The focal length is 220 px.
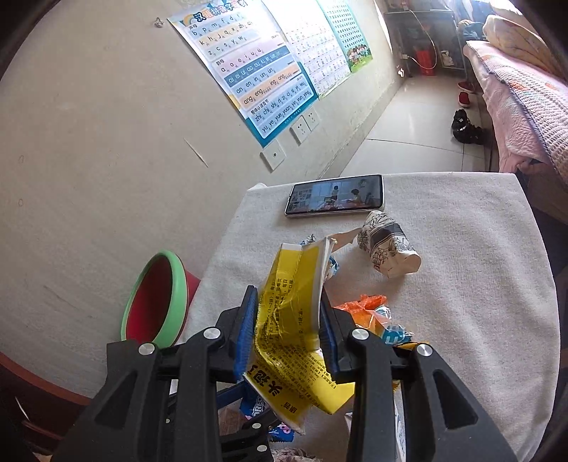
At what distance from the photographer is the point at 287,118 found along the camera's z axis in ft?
2.42

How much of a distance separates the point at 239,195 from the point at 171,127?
0.32 meters

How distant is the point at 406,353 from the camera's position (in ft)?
0.22

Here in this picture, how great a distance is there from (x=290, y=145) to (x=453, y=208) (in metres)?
0.68

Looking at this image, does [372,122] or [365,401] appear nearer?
[365,401]

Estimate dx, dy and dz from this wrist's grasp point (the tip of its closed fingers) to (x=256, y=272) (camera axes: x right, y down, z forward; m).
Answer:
(-0.044, 0.012, 0.198)

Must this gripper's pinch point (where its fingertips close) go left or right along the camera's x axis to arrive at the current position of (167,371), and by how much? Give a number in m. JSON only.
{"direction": "left", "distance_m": 0.044}

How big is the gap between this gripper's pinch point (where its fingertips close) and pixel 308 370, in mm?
45

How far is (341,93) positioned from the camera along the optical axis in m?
0.90

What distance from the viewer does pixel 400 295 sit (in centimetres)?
21.0

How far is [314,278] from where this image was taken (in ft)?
0.35

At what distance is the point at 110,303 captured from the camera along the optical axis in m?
0.48

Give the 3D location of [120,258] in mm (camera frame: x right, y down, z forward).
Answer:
(-457, 52, 482)

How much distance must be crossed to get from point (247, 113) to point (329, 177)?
522 mm

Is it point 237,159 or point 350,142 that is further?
point 350,142

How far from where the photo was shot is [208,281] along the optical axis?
36.3 centimetres

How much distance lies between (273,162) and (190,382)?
2.564 ft

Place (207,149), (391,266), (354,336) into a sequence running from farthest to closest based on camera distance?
(207,149) > (391,266) > (354,336)

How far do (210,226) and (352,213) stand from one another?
49.5 centimetres

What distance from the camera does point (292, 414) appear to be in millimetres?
88

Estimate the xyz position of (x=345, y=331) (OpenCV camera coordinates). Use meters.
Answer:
(0.025, 0.037, 0.080)

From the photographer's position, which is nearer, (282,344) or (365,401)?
(365,401)

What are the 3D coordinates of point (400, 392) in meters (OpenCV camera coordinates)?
(0.109, 0.145, 0.147)

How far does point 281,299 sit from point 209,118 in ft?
2.03

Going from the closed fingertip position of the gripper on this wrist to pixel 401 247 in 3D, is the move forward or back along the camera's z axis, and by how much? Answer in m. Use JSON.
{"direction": "forward", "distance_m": 0.068}

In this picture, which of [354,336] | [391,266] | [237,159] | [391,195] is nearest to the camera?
[354,336]

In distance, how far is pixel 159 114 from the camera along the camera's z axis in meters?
0.44
